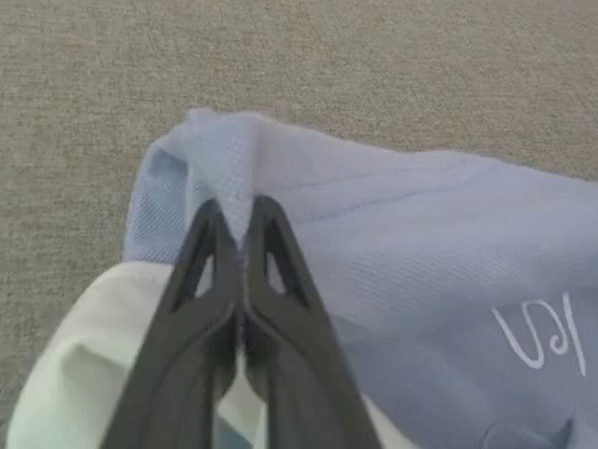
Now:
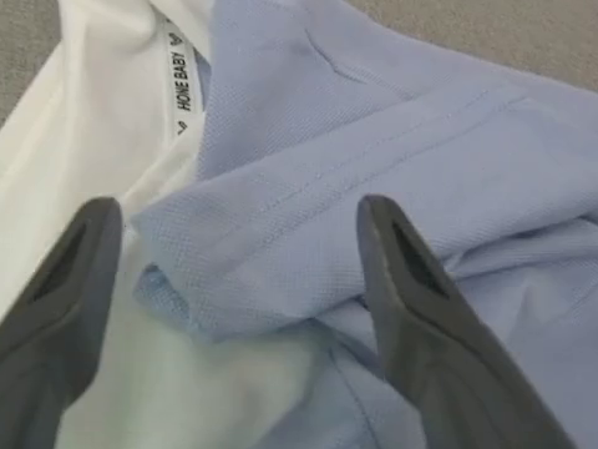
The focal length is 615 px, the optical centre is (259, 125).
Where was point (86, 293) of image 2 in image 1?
on the gripper
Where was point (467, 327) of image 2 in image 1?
on the gripper
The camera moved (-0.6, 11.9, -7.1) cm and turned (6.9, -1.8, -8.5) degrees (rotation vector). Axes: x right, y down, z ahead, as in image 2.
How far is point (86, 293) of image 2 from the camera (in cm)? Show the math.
In image 1: it moves with the camera, so can't triangulate
Depth: about 7.9 cm
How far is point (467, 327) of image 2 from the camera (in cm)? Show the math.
In image 1: it moves with the camera, so can't triangulate
Depth: about 7.4 cm
